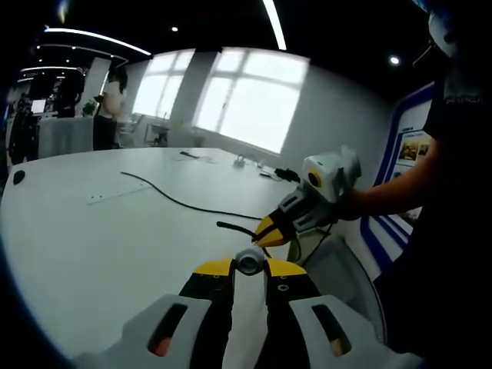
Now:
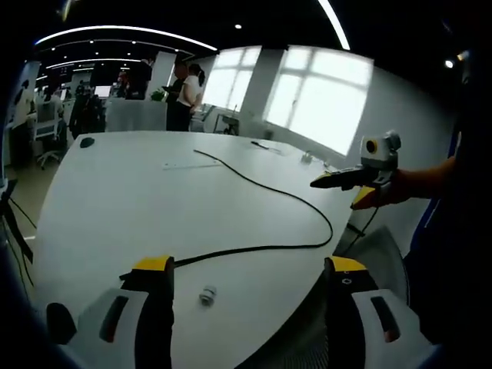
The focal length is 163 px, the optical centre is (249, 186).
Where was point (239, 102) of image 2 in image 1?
[169, 109]
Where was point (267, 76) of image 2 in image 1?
[198, 80]
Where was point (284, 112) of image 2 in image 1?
[213, 116]
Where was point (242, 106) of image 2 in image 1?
[172, 113]
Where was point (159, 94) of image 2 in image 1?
[90, 106]
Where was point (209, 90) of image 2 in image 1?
[139, 98]
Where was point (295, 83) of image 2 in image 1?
[226, 86]
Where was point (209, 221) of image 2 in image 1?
[145, 265]
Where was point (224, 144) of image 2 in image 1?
[152, 160]
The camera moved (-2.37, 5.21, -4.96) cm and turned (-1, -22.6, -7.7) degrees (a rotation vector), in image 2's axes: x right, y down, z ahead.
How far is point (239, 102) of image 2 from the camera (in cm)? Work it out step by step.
In image 1: (169, 109)
Lens distortion: too large to triangulate
Depth ≈ 347.2 cm
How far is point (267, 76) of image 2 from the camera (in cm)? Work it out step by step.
In image 1: (198, 80)
Lens distortion: too large to triangulate
Depth ≈ 281.6 cm
